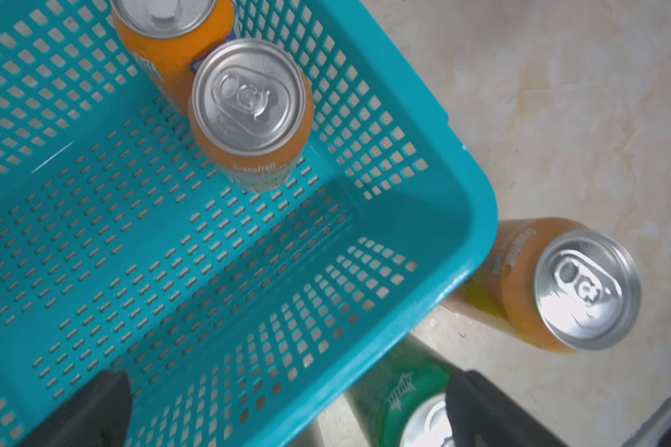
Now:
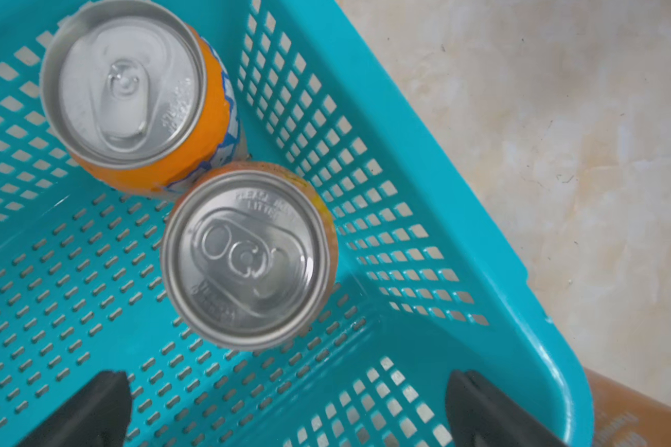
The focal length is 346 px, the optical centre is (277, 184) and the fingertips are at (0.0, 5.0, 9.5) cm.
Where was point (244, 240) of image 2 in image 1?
[247, 85]
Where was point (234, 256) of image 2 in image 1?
[241, 96]
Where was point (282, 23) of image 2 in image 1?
out of view
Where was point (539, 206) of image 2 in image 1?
[485, 122]
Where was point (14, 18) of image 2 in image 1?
out of view
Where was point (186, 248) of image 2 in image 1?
[208, 92]
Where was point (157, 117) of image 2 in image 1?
[185, 7]
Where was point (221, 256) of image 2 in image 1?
[231, 96]
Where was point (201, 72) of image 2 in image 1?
out of view
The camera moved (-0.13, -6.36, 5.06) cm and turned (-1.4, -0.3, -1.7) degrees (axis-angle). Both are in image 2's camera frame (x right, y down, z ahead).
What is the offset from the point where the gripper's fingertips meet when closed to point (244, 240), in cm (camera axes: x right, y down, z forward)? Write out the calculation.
Match in image 1: (247, 85)
Lens distortion: small
Corrected for the turn = (247, 85) rotated by (1.4, 0.3, 1.7) degrees = (252, 75)
Parallax in y = 75 - 240 = -165 px
Pixels from centre = 75 - 184 = -109 px
Depth = (focal length × move down - pixels from centre × move ahead) / parallax = (346 × (-6.36) - (-109) × 5.06) / (-165) = (-2200.56 - (-551.54)) / (-165) = -1649.02 / (-165) = 10.0 cm
Right of the camera = (x - centre x) × depth / focal length = (244 - 277) × 10.0 / 346 = -1.0 cm
Down from the camera = (y - centre y) × depth / focal length = (240 - 184) × 10.0 / 346 = 1.6 cm
From the fingertips = (right, down, depth) - fingertips = (-1.0, 1.6, 10.0) - (0.0, 5.0, 9.5) = (-1.0, -3.4, 0.5) cm
Between the fingers? no
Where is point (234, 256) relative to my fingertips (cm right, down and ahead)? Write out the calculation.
Match in image 1: (241, 96)
Lens distortion: small, but non-square pixels can throw off triangulation
Estimated depth ≈ 10.9 cm
Right of the camera ≈ -1.4 cm
Down from the camera ≈ 2.1 cm
From the fingertips = (right, down, depth) - fingertips = (-1.4, 2.1, 10.9) - (0.0, 5.0, 9.5) = (-1.4, -2.9, 1.4) cm
Between the fingers? no
